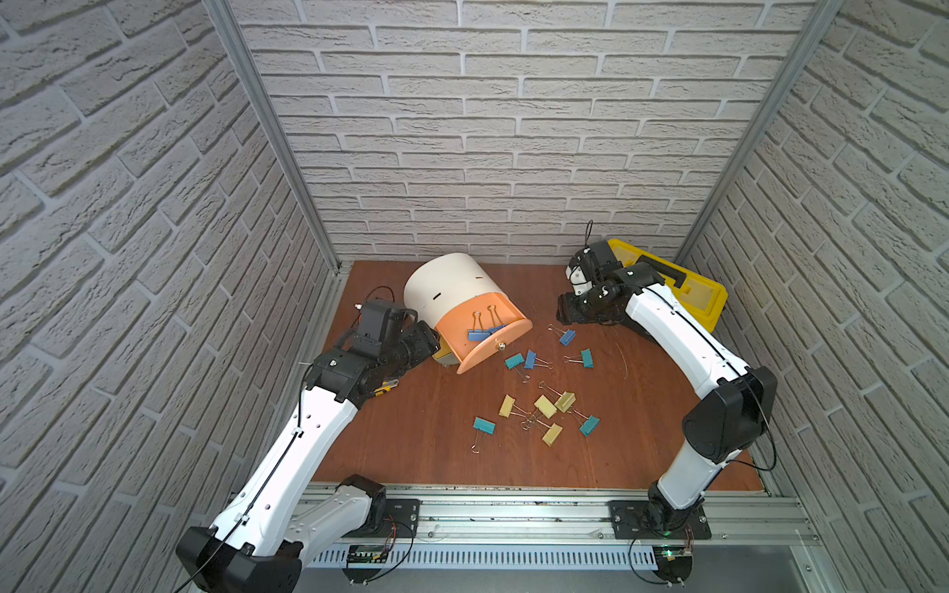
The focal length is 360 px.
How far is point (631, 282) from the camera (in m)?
0.58
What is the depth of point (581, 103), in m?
0.86
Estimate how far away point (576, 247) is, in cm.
122.6
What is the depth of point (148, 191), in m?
0.57
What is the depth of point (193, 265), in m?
0.66
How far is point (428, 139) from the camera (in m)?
0.93
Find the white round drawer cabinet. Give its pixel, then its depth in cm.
(444, 281), 90.3 cm
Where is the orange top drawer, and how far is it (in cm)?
(454, 329), 84.3 cm
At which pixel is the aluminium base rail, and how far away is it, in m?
(512, 516), 0.773 m
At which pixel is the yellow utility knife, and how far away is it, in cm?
(387, 386), 93.5 cm
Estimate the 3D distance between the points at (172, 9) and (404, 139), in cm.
46.3
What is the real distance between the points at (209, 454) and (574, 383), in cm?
83.2
